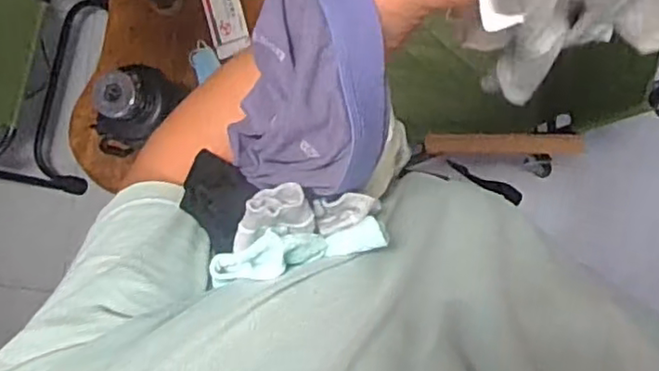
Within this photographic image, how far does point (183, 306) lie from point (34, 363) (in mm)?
75

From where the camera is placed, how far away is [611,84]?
3.653 ft

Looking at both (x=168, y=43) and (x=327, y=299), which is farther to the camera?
(x=168, y=43)

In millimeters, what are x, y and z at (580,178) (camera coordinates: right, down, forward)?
(621, -17, 1599)

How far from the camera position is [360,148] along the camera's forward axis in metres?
0.36

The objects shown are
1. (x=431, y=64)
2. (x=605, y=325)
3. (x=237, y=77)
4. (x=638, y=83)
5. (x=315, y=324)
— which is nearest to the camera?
(x=315, y=324)

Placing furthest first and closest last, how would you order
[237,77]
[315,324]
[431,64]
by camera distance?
1. [431,64]
2. [237,77]
3. [315,324]

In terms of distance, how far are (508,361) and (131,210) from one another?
0.792 ft

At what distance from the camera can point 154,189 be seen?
0.42 meters

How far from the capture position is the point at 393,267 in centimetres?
38.5

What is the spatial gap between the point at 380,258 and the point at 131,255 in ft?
0.48

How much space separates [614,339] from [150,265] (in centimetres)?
26.2

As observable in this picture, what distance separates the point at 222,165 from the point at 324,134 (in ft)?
0.29

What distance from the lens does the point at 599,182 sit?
1.58m

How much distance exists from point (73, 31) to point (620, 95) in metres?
1.39

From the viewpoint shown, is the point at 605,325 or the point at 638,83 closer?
the point at 605,325

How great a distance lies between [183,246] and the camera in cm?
38.7

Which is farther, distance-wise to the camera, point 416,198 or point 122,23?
point 122,23

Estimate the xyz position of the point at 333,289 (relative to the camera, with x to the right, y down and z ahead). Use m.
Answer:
(0.002, 0.058, 0.358)

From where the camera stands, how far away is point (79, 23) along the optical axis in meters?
1.79

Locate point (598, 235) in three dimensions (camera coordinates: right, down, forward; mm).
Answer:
(671, 124, 1612)

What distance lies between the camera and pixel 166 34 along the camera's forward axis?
1.27 meters

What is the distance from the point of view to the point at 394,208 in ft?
1.58
